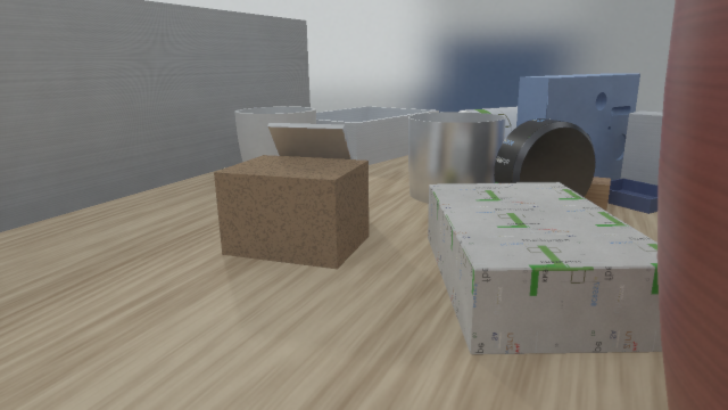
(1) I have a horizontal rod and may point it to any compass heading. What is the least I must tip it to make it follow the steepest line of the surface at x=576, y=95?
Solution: 90°
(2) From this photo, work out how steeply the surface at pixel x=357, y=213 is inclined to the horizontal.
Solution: 90°
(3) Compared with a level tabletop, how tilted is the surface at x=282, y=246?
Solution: 90°
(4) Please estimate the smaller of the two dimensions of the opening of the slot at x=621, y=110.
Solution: 0.9 centimetres
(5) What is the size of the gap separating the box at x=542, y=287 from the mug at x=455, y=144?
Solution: 8.7 centimetres
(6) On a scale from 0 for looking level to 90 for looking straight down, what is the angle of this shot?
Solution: 16°
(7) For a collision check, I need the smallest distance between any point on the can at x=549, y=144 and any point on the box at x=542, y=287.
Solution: 2.8 centimetres
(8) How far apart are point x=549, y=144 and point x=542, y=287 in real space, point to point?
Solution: 21.2 centimetres
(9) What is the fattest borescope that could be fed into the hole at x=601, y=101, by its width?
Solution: 1.9 centimetres
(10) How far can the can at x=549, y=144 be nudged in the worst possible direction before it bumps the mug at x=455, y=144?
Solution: 2.9 centimetres
